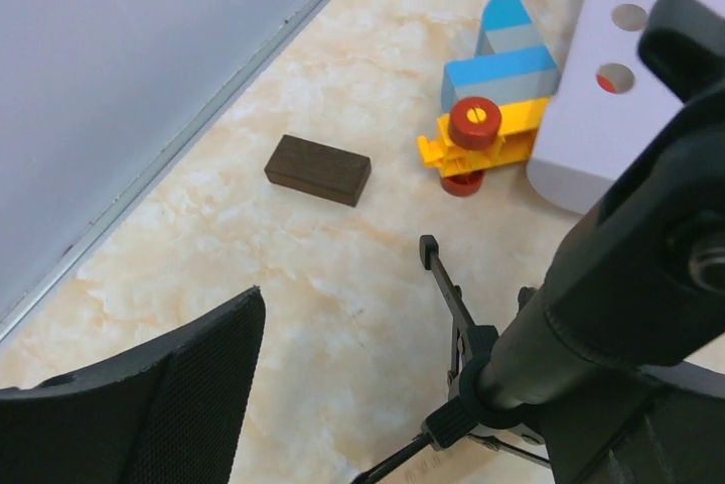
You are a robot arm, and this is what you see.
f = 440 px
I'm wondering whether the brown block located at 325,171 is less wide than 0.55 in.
nope
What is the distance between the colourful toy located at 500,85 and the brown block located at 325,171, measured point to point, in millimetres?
Just about 114 mm.
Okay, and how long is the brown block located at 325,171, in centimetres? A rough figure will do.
It's 6 cm long.
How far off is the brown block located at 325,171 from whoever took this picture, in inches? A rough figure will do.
About 10 in from the camera.
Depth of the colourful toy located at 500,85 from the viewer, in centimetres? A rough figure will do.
Close to 25 cm.
